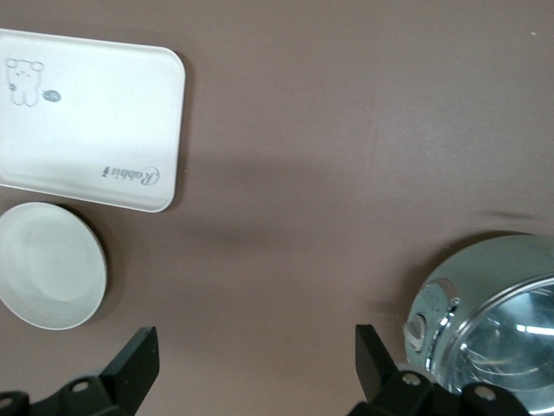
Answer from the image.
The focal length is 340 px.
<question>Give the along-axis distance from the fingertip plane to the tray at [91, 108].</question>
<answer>approximately 33 centimetres</answer>
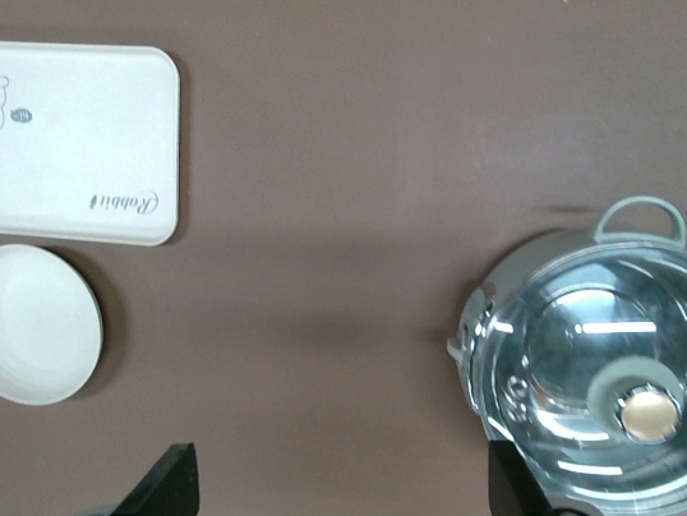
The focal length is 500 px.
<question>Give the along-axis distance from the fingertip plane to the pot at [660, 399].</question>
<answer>approximately 18 centimetres</answer>
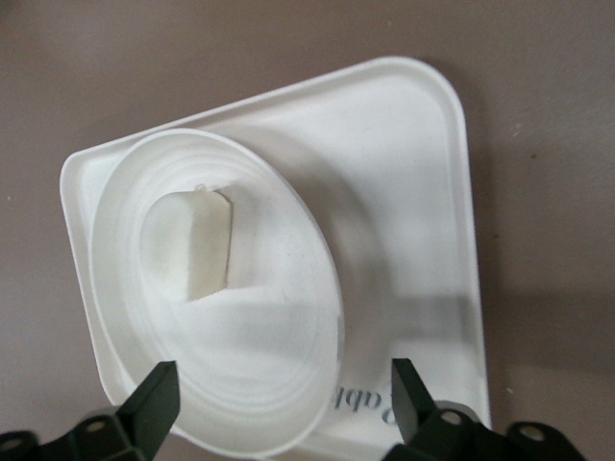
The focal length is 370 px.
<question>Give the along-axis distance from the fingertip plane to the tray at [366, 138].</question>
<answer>approximately 3 centimetres</answer>
